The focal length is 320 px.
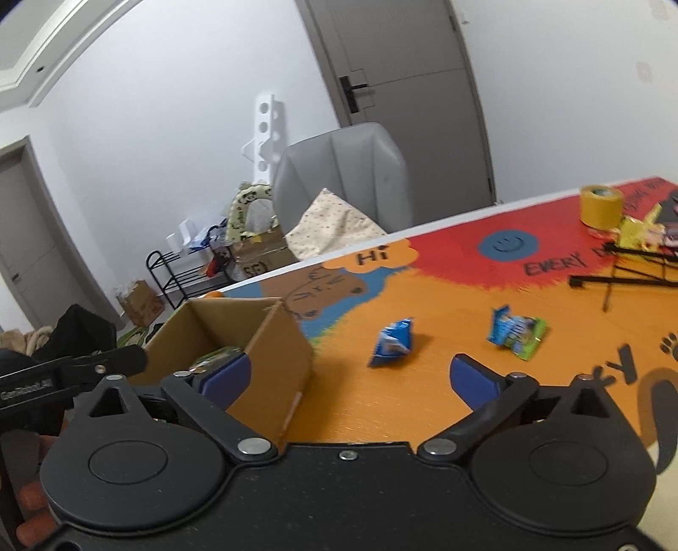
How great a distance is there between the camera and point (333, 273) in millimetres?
523

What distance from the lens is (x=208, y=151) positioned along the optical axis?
1.793 meters

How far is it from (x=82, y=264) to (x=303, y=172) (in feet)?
7.794

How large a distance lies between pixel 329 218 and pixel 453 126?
1239 millimetres

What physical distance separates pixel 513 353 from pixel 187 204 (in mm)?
2210

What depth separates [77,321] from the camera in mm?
1142

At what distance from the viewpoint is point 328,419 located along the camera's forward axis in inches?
11.31

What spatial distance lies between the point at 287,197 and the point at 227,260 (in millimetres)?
1273

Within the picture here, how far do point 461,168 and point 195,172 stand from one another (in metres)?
1.751

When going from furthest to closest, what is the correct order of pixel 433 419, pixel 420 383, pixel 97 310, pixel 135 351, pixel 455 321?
1. pixel 97 310
2. pixel 455 321
3. pixel 420 383
4. pixel 433 419
5. pixel 135 351

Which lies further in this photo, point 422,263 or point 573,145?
point 573,145

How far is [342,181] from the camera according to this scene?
107.1cm

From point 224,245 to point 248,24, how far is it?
4.690 feet

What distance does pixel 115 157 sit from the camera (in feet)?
5.696

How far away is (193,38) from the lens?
1373 millimetres

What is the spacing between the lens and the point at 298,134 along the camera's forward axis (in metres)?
1.770

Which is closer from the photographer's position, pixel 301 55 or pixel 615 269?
pixel 615 269

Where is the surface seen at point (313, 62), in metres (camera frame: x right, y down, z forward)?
(-0.202, -1.273, 1.534)

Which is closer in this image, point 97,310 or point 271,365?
point 271,365

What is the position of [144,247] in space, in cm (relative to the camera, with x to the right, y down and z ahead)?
(-161.7, -26.1, 214.0)

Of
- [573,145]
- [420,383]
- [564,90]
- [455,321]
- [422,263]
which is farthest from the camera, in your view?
[573,145]

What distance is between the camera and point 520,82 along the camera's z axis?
1.053 m

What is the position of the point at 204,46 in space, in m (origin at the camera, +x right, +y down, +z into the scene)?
(-0.890, -1.444, 1.415)
